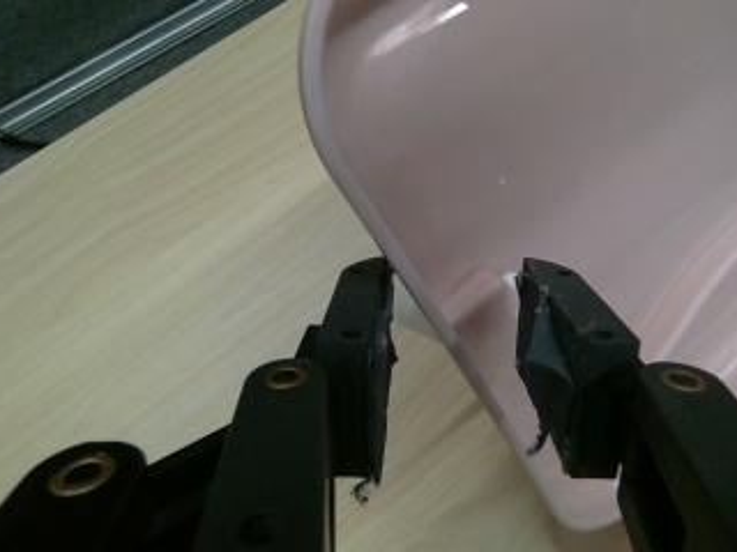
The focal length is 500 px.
Estimate, in the real 3D scene, the distance from point (470, 228) to point (97, 171).
0.294 m
please estimate depth for point (97, 171)
0.343 m
the depth at point (443, 362)?
0.282 m
What's nearer the camera in this picture, point (470, 228) or point (58, 187)?
point (470, 228)
Point (450, 81) to point (530, 187), how far?
0.039 m
If I drew a straight line from point (443, 362) to point (58, 187), how long would it be?
0.271 m
Check which of point (450, 81) and point (169, 325) is farther from the camera.
point (169, 325)
How far away from the viewer does point (530, 187) sit?
0.144 m
